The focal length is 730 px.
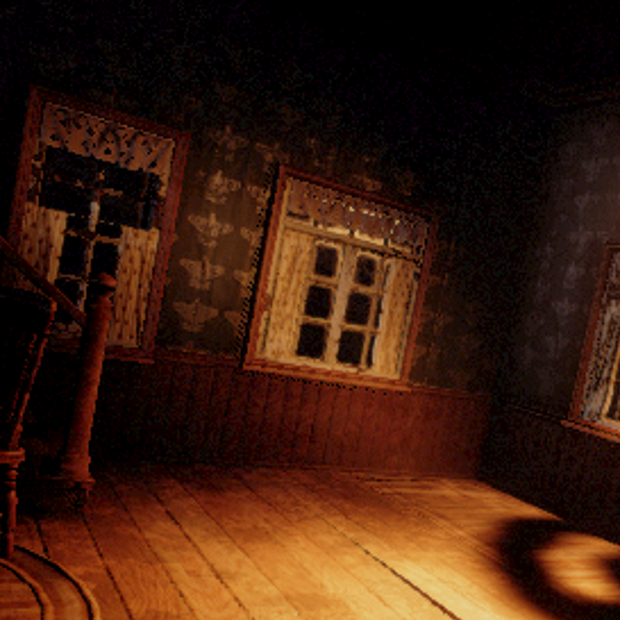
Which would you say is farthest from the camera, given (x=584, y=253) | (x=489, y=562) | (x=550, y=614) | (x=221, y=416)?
(x=584, y=253)

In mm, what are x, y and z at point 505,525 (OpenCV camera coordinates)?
(1503, 1667, 5277)

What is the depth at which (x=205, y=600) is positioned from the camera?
132 inches

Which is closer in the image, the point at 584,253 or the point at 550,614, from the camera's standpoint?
the point at 550,614

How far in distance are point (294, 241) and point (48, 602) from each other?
3604 millimetres

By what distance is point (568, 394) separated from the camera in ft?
20.4

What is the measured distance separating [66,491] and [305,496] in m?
1.78

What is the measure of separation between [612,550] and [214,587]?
314cm

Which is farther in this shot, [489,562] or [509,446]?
[509,446]

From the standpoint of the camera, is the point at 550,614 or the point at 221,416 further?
the point at 221,416

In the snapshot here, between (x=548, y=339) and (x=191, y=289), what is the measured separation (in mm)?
3232

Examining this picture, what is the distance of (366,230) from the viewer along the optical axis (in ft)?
20.8

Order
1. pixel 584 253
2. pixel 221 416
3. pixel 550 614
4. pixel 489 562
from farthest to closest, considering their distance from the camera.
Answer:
1. pixel 584 253
2. pixel 221 416
3. pixel 489 562
4. pixel 550 614

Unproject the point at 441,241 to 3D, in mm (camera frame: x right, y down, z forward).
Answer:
(1256, -610, 6730)

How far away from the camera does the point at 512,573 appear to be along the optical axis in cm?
431

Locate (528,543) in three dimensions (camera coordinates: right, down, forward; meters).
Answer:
(1.56, 1.68, 4.87)

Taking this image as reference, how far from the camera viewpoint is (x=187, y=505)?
4798 mm

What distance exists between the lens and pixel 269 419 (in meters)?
6.16

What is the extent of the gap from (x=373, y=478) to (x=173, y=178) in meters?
2.92

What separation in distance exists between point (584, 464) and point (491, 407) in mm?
1384

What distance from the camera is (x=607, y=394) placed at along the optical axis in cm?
576

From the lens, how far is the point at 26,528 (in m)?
4.00

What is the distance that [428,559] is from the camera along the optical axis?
14.3 ft
